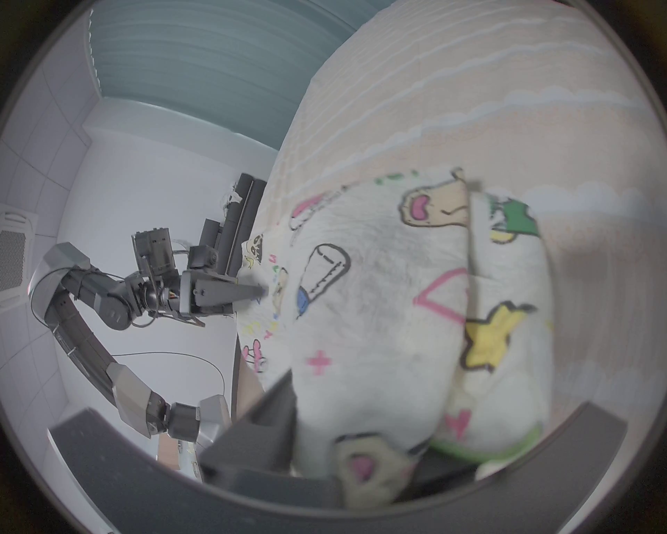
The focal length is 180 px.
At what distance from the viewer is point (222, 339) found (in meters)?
2.044

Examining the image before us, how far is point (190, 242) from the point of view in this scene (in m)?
1.735

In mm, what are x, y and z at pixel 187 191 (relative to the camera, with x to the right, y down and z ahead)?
(-1643, -850, 1588)

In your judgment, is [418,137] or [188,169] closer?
[418,137]

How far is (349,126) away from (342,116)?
0.210 feet

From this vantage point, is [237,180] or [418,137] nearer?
[418,137]

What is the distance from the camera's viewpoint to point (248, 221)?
1.887m

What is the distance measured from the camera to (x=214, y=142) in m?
1.573

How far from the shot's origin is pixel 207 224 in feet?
5.460

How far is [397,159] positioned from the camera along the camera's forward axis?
0.137m

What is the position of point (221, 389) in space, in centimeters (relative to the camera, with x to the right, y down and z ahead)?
(-156.6, 171.3, 197.8)

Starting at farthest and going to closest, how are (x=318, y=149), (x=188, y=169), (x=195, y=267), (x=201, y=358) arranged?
1. (x=201, y=358)
2. (x=188, y=169)
3. (x=318, y=149)
4. (x=195, y=267)

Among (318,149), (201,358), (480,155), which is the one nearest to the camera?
(480,155)

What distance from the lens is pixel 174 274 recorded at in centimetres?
20.8

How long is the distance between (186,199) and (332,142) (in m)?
2.214

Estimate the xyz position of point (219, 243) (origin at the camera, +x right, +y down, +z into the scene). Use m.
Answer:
(-1.247, -0.263, 1.757)

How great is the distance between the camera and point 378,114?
17.2 centimetres

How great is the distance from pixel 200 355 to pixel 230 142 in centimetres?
266.2

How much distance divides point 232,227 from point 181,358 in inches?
70.51

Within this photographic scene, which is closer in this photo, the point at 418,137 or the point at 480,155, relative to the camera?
the point at 480,155

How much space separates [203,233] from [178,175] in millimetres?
762

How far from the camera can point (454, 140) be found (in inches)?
3.74

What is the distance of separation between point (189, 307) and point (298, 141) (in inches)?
19.52
